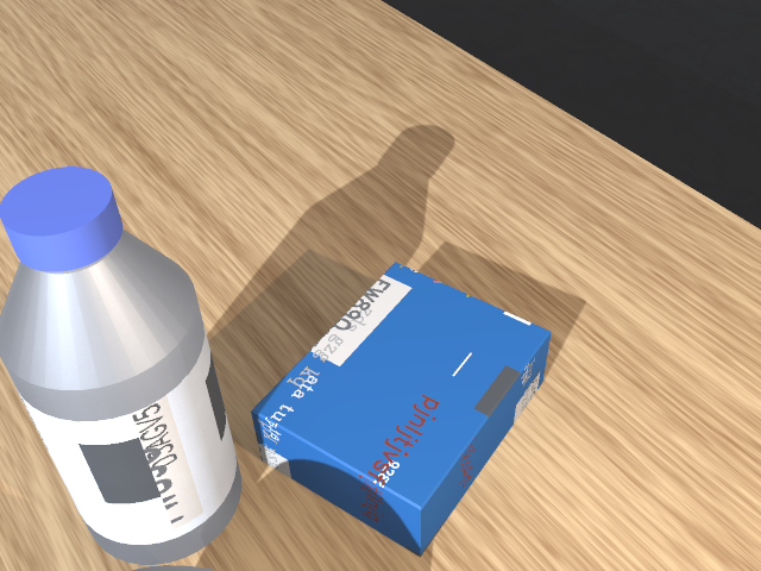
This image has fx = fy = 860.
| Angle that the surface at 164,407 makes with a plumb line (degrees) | 0 |
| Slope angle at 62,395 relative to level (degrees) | 89 |
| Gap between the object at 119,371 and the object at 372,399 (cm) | 0.9 |
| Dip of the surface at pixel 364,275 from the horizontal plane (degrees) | 0 |
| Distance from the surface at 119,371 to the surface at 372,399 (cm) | 10.9 |
